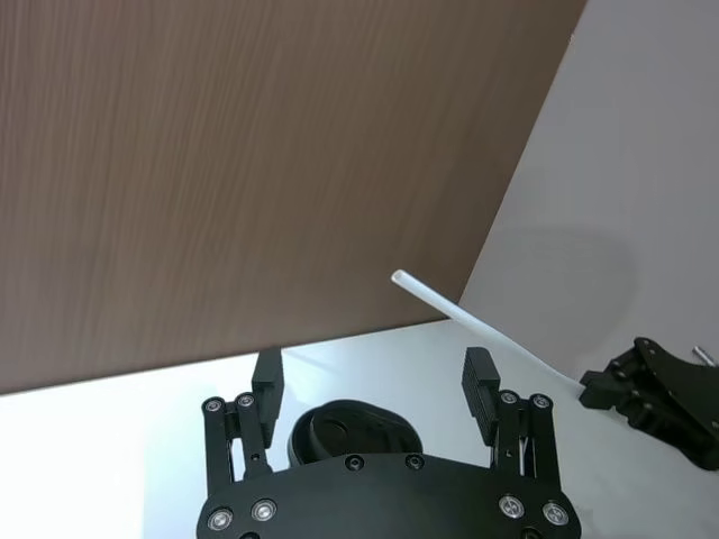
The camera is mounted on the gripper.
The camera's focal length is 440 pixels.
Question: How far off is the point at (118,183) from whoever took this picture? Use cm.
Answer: 34 centimetres.

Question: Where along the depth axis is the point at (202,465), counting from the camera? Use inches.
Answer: 14 inches.

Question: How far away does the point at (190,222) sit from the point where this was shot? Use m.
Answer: 0.40 metres.

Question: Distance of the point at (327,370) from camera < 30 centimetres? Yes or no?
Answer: No.

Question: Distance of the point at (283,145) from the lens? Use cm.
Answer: 44 centimetres.

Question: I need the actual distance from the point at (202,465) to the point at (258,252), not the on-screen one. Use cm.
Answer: 21 centimetres.

